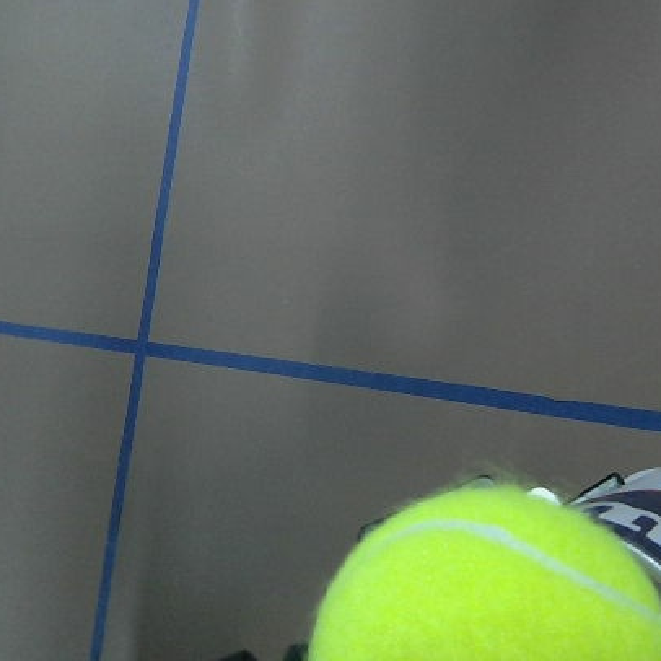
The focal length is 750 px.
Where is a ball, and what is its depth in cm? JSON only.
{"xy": [500, 572], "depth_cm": 11.8}
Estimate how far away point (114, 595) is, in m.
0.52
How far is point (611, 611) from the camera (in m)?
0.12
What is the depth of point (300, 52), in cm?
51.5
